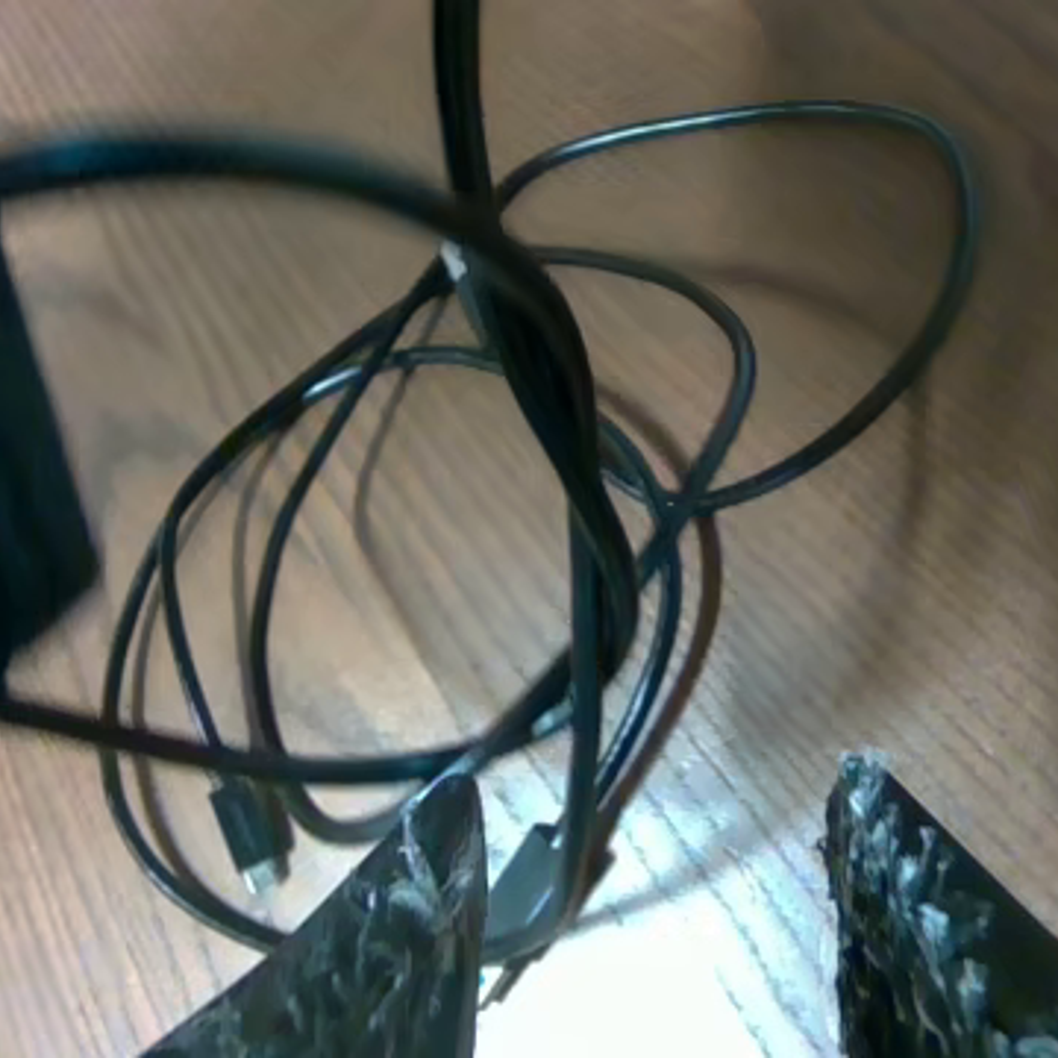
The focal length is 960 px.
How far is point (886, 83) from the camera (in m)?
0.229
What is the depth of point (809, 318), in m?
0.219
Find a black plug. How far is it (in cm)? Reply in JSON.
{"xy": [254, 841], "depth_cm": 23.7}
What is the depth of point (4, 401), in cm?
6.9
